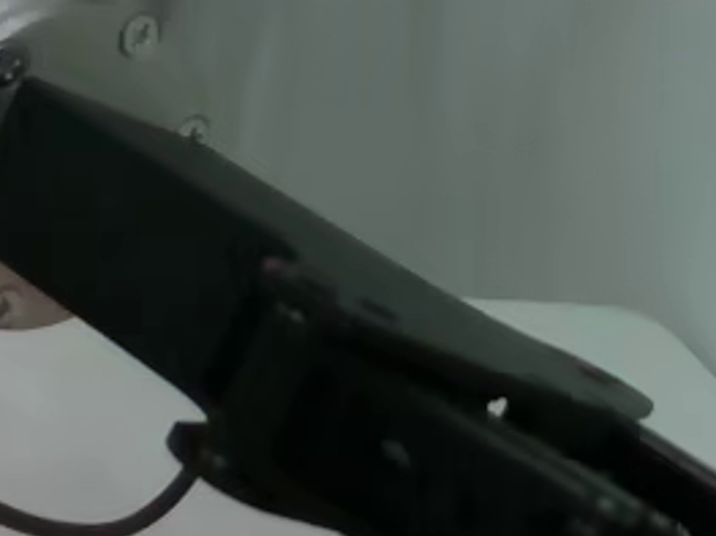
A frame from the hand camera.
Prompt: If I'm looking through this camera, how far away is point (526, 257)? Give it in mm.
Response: 889

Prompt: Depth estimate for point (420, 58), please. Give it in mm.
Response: 1031

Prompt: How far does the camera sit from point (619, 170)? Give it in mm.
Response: 802

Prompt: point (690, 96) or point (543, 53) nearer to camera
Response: point (690, 96)

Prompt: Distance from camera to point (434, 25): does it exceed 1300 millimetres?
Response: No.

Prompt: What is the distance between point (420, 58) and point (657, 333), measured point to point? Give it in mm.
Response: 343

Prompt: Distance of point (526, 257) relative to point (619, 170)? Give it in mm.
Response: 104

